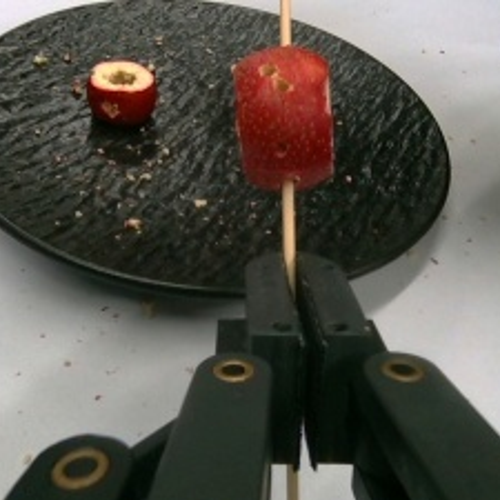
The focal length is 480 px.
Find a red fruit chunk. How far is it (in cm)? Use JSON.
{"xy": [121, 85], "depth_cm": 19.8}
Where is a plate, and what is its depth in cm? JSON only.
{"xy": [134, 203], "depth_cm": 17.6}
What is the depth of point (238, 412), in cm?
6.2
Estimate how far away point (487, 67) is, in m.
0.32
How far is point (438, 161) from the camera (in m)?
0.20
